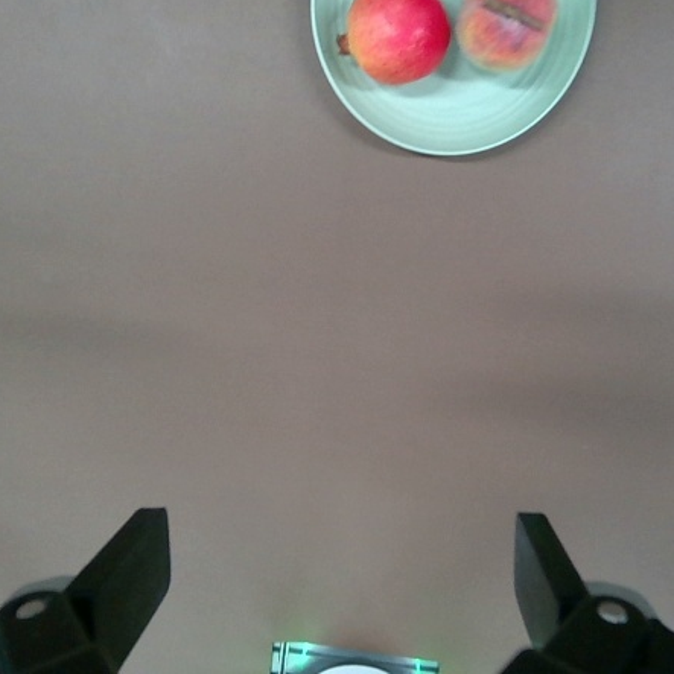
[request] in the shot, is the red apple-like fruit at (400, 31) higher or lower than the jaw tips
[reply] higher
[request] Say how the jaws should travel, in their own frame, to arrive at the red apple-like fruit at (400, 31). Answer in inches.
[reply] 1.0 inches right, then 9.3 inches up, then 12.1 inches forward
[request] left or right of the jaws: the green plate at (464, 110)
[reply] right
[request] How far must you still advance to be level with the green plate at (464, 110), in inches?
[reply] 14.5 inches
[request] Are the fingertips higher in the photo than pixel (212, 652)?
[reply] yes
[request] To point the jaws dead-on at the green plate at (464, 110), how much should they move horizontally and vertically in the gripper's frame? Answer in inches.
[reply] 3.3 inches right, then 7.6 inches up
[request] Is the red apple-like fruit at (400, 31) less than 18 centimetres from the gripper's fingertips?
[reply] no
